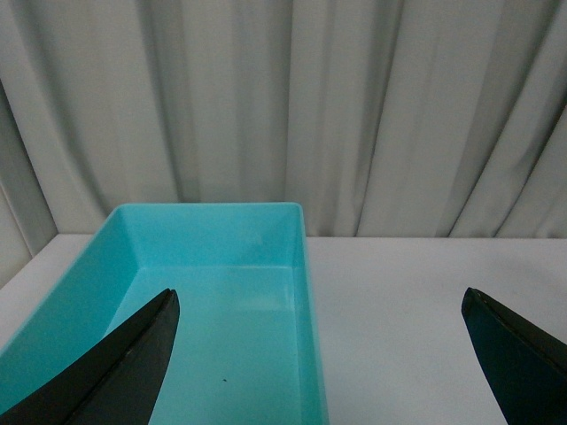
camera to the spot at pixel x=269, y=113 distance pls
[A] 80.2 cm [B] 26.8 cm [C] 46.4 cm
[C] 46.4 cm
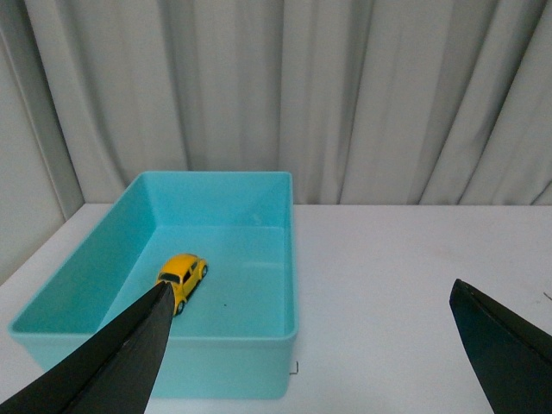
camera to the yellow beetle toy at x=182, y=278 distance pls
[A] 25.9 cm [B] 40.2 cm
[B] 40.2 cm
